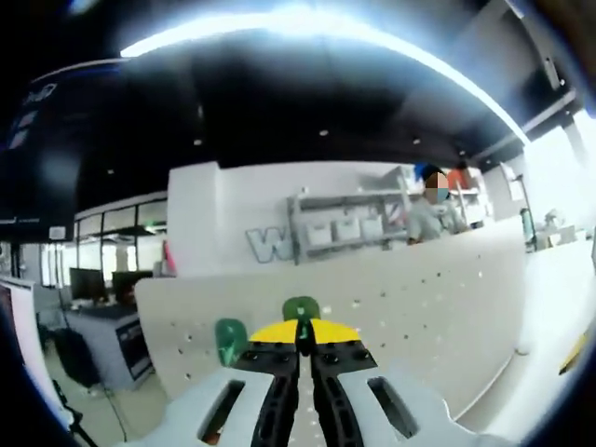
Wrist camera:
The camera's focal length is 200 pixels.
camera-to-spot at pixel x=277, y=251 distance (feet): 8.4
farther item, the spot at pixel x=390, y=380 vs the spot at pixel x=358, y=237: spot at pixel x=358, y=237
farther object (the spot at pixel x=194, y=358 | the spot at pixel x=421, y=92): spot at pixel x=421, y=92
lens-to-spot at pixel x=222, y=244 distance (feet): 7.9
